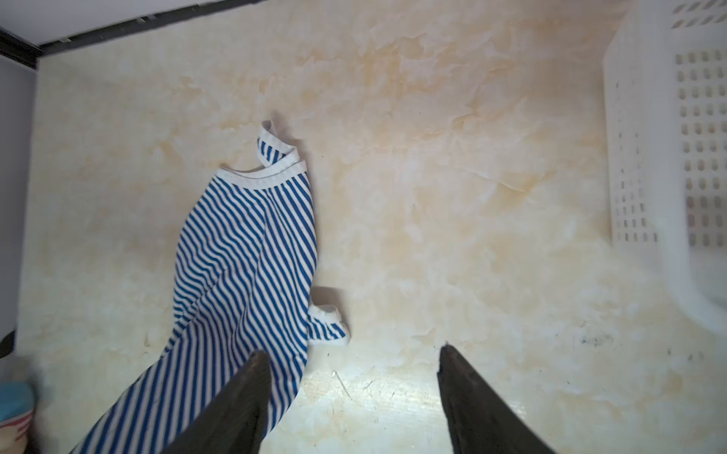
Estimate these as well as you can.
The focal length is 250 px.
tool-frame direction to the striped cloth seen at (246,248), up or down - down
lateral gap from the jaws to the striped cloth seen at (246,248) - left: 140 mm
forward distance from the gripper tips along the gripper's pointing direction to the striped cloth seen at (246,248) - 227 mm
